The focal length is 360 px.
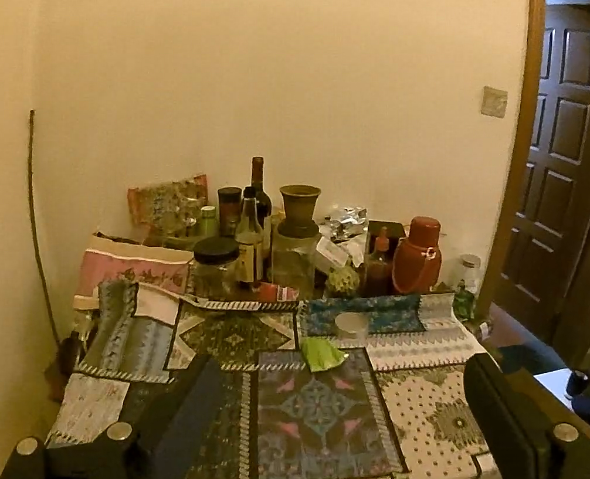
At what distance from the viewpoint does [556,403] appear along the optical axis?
0.729 meters

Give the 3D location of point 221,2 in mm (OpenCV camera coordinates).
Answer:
(-203, -596, 755)

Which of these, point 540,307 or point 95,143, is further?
point 540,307

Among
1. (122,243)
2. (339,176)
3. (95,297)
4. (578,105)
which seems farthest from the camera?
(578,105)

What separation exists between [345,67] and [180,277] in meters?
0.640

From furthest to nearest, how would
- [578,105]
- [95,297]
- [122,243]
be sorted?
1. [578,105]
2. [122,243]
3. [95,297]

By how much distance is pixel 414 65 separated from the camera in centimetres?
84.5

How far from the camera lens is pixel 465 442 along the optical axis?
1.340 feet

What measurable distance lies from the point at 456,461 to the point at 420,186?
76.3cm

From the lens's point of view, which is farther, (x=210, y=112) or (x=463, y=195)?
(x=463, y=195)

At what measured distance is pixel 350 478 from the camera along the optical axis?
0.375 meters

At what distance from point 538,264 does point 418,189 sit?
1.202 metres

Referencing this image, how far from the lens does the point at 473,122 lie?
2.987ft

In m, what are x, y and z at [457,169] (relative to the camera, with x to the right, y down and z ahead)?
(0.468, -0.212, 0.962)

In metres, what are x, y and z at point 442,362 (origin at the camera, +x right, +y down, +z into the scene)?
(0.259, 0.219, 0.576)

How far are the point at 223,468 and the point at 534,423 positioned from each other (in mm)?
433

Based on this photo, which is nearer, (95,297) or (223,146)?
(95,297)

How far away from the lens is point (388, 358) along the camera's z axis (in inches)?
23.44

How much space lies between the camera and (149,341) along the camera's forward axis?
58.9 cm

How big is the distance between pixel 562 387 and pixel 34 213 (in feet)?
7.326

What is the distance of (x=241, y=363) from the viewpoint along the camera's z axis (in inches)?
22.82

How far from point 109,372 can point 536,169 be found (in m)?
2.032

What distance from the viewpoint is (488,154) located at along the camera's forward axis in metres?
0.949
